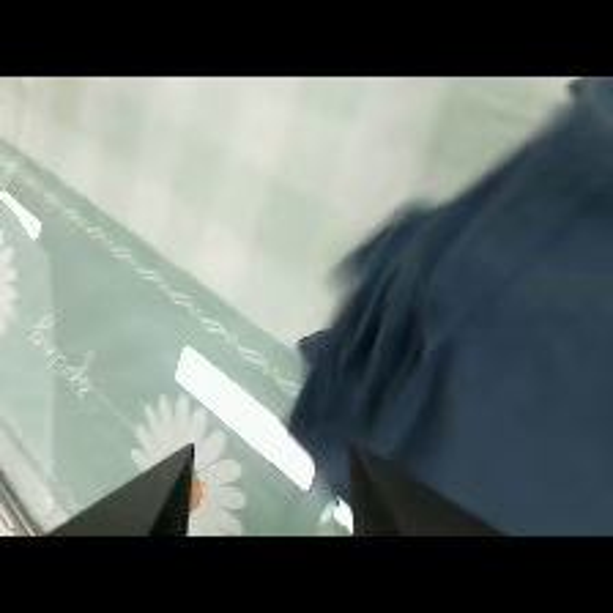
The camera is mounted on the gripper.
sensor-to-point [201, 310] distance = 398 mm
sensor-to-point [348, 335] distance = 317 mm
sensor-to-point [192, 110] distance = 380 mm
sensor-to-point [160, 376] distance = 438 mm
